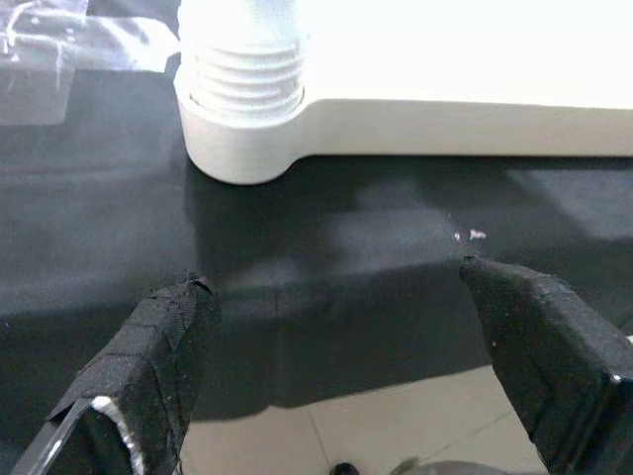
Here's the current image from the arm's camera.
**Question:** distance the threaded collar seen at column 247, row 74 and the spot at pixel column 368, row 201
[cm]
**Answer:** 8.8 centimeters

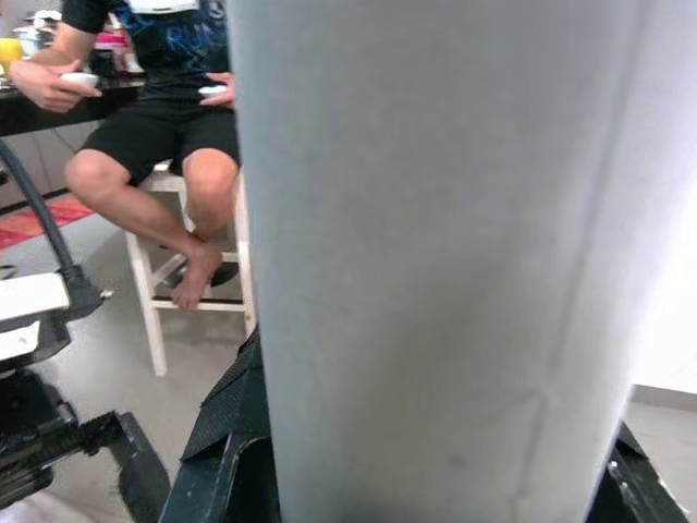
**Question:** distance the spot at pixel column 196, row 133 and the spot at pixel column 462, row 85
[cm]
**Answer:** 107.4 centimeters

